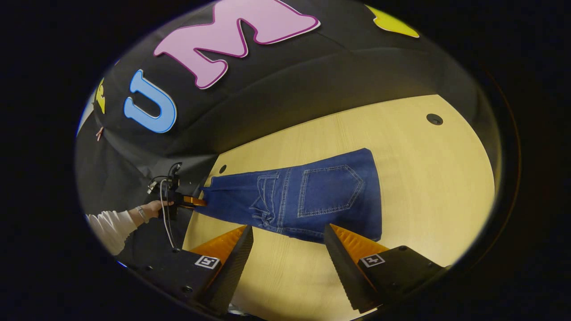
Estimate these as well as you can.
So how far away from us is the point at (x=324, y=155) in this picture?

Close to 14.4 inches.

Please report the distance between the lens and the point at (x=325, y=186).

Around 10.5 inches.

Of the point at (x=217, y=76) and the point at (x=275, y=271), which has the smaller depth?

Pretty sure it's the point at (x=275, y=271).

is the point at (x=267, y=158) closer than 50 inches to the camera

yes

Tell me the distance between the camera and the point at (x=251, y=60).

Close to 10.1 inches.

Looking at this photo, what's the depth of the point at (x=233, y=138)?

The camera is 21.9 inches from the point at (x=233, y=138).

